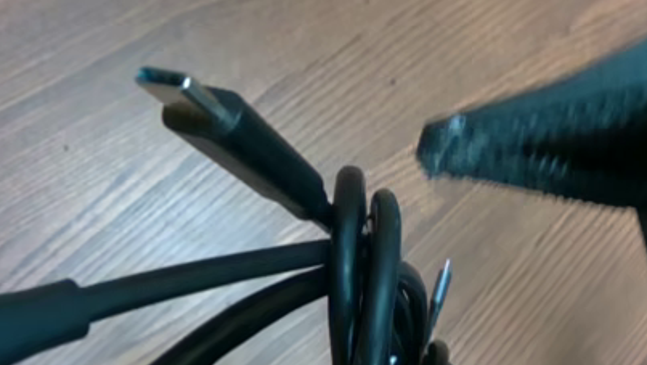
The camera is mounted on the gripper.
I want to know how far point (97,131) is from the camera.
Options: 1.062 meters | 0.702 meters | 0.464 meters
0.464 meters
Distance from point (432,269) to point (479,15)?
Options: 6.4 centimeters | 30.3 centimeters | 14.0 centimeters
30.3 centimeters
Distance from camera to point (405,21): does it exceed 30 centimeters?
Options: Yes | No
Yes
